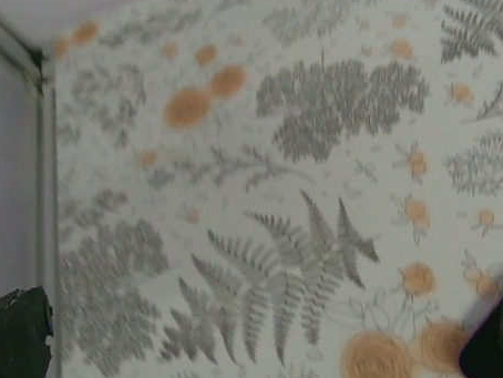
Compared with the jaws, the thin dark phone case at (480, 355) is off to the right.
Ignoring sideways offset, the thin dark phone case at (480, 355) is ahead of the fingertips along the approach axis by 4.4 in.
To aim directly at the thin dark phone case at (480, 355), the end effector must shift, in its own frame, down.
